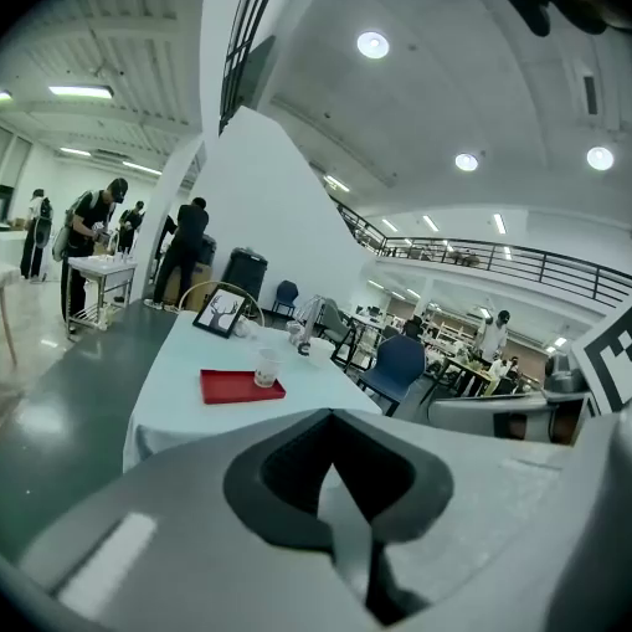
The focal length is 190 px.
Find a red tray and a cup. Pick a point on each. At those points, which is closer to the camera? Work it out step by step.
Red tray: at (220, 388), depth ~ 38.3 cm
Cup: at (270, 364), depth ~ 44.3 cm
Depths: 38.3 < 44.3
Answer: red tray
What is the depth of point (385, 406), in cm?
191.7
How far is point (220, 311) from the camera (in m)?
0.670
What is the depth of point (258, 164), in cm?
266.2
